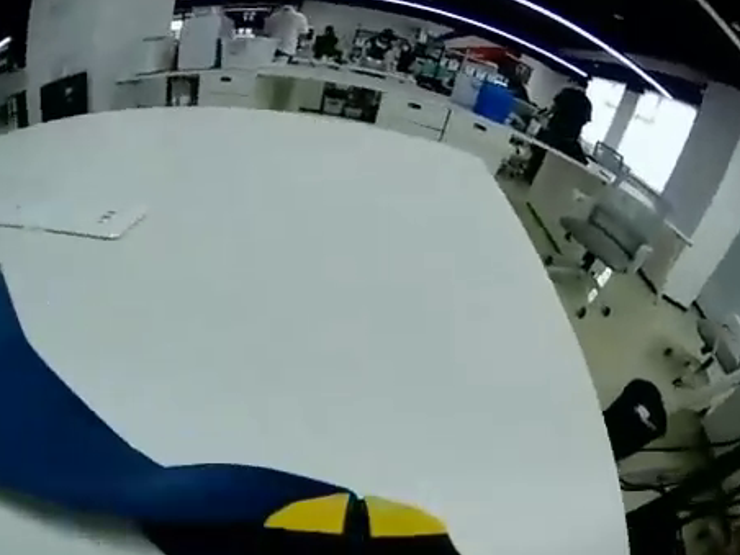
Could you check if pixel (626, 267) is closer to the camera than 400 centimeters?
yes
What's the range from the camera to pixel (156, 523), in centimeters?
It's about 10.0 centimeters away.
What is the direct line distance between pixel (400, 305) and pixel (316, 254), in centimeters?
Approximately 8.7 centimeters.
